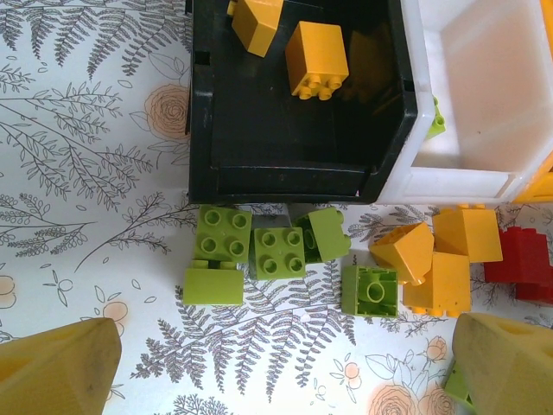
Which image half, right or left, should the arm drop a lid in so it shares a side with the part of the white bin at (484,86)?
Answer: Right.
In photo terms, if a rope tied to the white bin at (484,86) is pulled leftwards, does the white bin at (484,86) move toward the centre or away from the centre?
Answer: Toward the centre.
